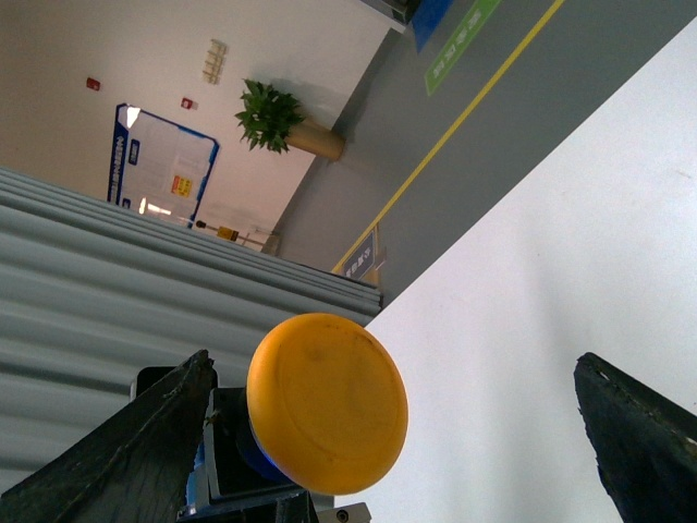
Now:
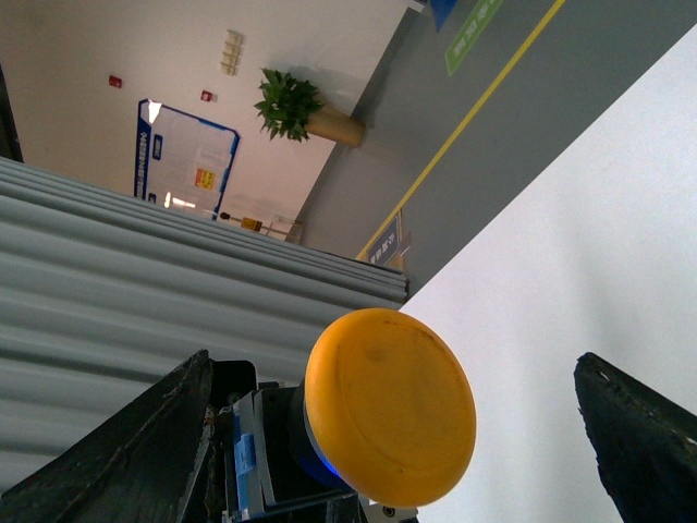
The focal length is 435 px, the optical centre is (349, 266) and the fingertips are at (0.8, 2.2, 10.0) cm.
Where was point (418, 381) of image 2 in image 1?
[354, 380]
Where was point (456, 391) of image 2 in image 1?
[390, 391]
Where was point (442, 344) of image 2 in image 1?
[380, 348]
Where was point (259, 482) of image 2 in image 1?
[206, 476]
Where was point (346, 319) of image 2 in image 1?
[291, 322]
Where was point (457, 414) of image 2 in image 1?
[389, 411]
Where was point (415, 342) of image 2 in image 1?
[354, 345]
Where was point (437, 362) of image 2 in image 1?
[374, 364]
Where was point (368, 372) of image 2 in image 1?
[307, 370]
